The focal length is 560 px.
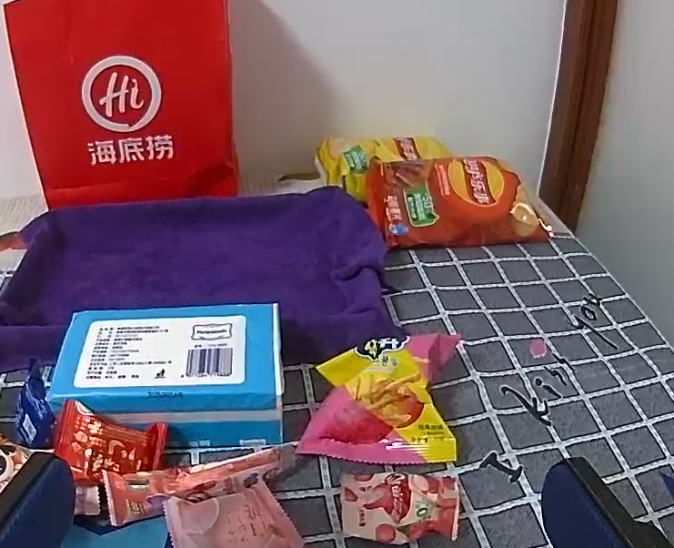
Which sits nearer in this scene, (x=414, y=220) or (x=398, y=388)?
(x=398, y=388)

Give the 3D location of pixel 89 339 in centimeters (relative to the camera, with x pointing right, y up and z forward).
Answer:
(-17.3, -4.5, 36.4)

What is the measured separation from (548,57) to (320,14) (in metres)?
0.330

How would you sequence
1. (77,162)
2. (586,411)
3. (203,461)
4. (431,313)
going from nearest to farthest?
1. (203,461)
2. (586,411)
3. (431,313)
4. (77,162)

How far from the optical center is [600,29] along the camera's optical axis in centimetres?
64.8

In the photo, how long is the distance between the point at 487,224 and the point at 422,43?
0.269 m

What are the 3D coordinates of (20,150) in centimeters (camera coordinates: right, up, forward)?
(-41.1, 16.6, 63.7)

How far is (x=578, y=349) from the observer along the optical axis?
451 millimetres

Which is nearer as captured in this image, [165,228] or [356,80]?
[165,228]

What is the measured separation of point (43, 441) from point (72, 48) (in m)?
0.378

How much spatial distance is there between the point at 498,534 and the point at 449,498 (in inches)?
1.55

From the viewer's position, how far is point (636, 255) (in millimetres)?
678

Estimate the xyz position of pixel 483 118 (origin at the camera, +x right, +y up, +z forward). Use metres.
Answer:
(0.207, 0.219, 0.753)

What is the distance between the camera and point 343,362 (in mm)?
386

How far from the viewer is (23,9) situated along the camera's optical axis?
0.445 metres

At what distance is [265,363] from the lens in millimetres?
354

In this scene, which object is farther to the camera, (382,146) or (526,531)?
(382,146)

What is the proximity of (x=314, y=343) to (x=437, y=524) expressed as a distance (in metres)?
0.178

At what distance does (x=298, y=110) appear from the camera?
0.696 meters

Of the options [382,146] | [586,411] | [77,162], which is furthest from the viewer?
[382,146]

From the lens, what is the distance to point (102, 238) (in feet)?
1.817

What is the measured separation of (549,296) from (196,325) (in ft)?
1.098

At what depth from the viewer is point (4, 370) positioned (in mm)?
404
